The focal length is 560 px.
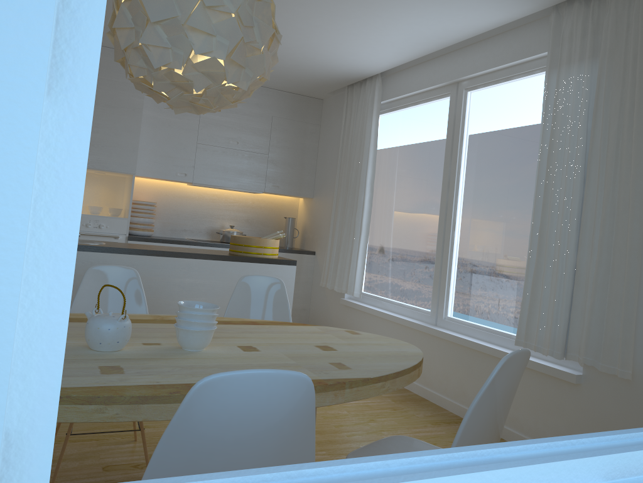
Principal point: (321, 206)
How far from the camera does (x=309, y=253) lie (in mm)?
6172

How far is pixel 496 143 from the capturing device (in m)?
3.99

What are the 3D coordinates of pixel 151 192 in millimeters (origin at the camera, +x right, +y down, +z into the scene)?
(-1830, -146, 5987)

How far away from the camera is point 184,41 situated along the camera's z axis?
6.06 feet

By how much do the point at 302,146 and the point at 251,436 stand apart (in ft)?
17.5

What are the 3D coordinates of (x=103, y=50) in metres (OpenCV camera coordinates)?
(-2.05, -1.46, 5.21)

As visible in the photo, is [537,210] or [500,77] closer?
[537,210]

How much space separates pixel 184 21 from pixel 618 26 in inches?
95.4

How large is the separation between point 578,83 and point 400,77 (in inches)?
80.4

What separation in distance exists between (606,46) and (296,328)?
2294mm

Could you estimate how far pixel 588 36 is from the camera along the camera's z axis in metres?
3.18

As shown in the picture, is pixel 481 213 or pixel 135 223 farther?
pixel 135 223

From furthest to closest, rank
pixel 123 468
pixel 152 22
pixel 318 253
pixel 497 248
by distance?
1. pixel 318 253
2. pixel 497 248
3. pixel 123 468
4. pixel 152 22

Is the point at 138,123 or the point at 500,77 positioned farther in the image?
the point at 138,123

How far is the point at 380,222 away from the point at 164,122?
241cm

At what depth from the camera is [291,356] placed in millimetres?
2017

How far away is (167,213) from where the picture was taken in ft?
19.9

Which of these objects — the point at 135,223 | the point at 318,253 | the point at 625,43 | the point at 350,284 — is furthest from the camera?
the point at 318,253

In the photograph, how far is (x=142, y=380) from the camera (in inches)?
61.0

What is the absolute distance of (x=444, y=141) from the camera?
4.52 m

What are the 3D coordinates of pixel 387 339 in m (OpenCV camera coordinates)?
(0.30, 0.61, 2.53)

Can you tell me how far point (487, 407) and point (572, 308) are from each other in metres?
1.76

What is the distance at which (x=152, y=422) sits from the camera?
3185 millimetres
